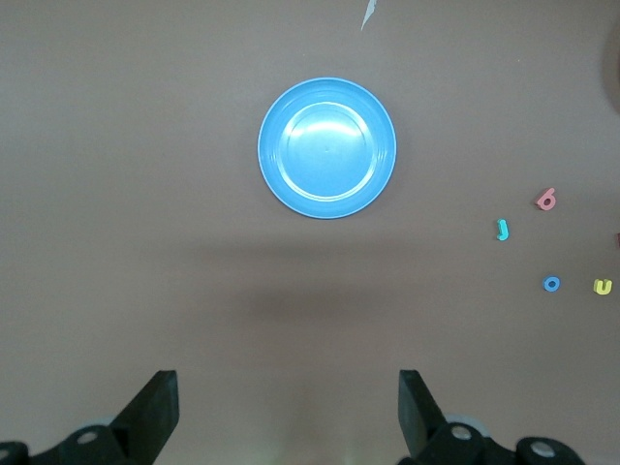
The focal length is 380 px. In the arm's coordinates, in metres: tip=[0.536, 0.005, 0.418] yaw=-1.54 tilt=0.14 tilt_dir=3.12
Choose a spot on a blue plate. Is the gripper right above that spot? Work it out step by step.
Blue plate: at (325, 138)
Where the gripper would land: (307, 217)
Gap right in the image: about 0.030 m
Gap up in the image: about 0.114 m
Image right, in the arm's axes = (cos(yaw), sin(yaw)) = (cos(-1.54), sin(-1.54)) = (0.031, -1.000)
Image up, in the arm's axes = (-sin(yaw), cos(yaw)) = (1.000, 0.031)
Move = gap right * image right + gap up * image up = 0.030 * (0.031, -1.000) + 0.114 * (1.000, 0.031) = (0.115, -0.026) m
New position = tip + move = (0.536, 0.005) + (0.115, -0.026) = (0.651, -0.021) m
Distance to move = sqrt(0.115^2 + (-0.026)^2) = 0.118 m
Lined up (within 0.02 m)? 0.118 >= 0.02, so no
